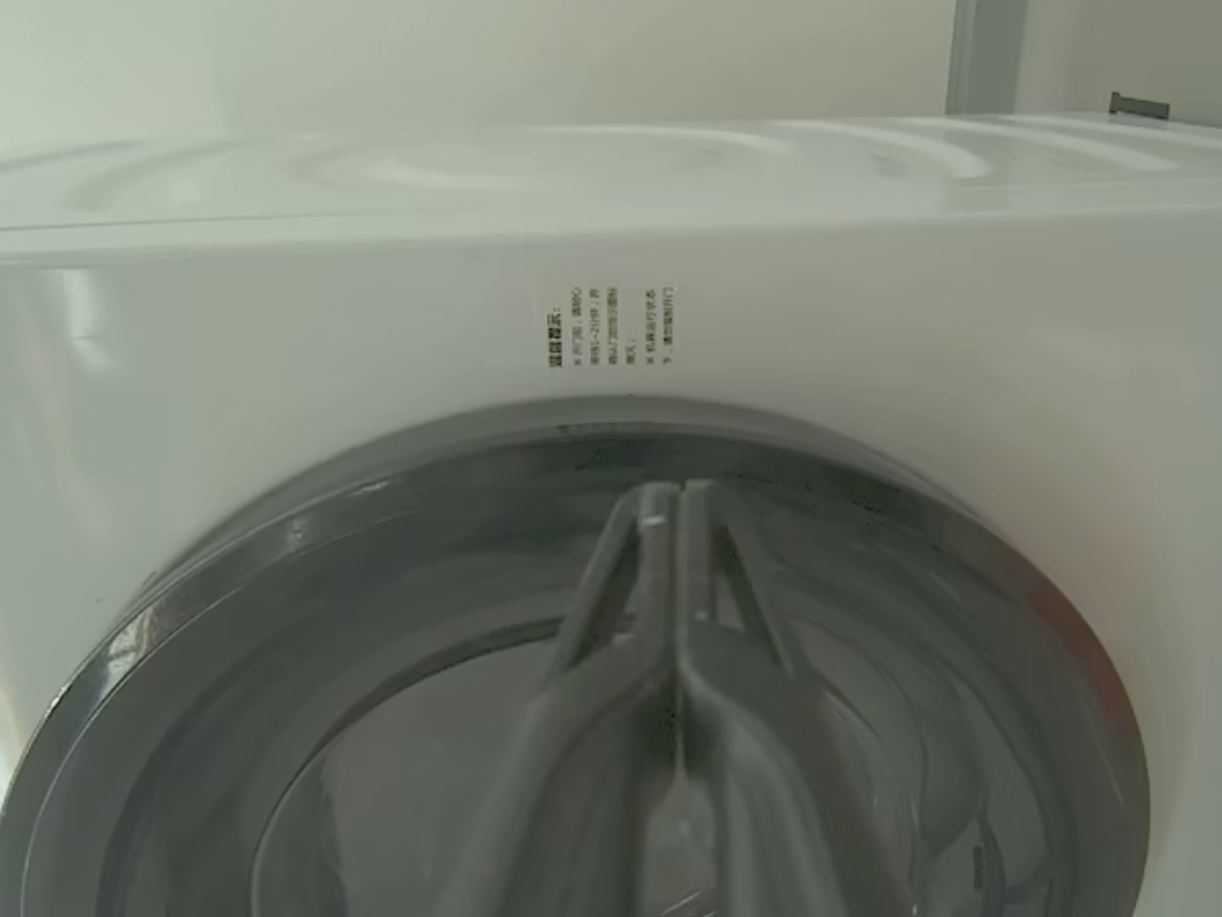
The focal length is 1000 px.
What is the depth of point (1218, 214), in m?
0.408
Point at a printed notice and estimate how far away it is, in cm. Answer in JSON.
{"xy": [605, 325], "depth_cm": 38.2}
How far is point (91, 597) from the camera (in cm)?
38.7
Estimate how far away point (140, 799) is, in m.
0.389
